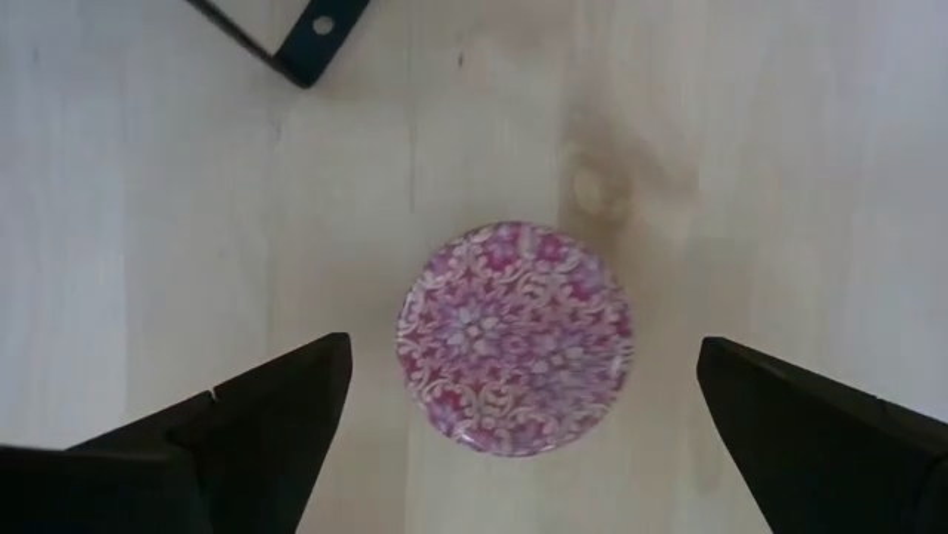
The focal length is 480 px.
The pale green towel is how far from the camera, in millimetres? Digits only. No pale green towel in this image.
